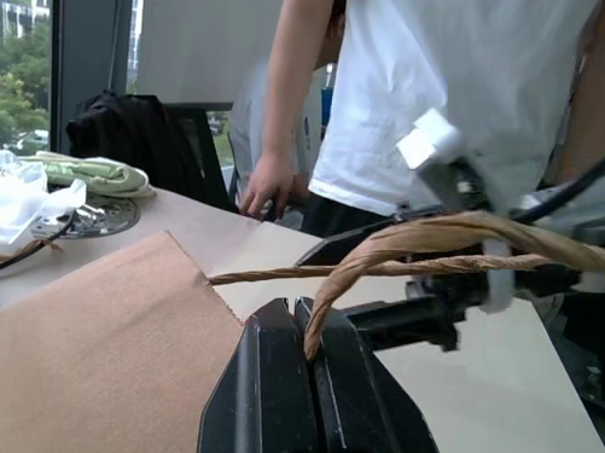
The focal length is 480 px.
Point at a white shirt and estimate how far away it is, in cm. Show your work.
Pixel: (492, 62)
Edges: (333, 106), (566, 106)
Apparent size = 566 - 333 = 233 px
True size ~ 36.4 cm
Depth = focal length * true size / apparent size = 480 * 36.4 / 233 = 75.0 cm
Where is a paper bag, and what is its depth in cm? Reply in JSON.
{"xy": [33, 436], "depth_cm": 11.6}
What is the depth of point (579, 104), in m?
0.74
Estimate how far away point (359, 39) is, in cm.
75.1
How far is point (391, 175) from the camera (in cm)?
76.7
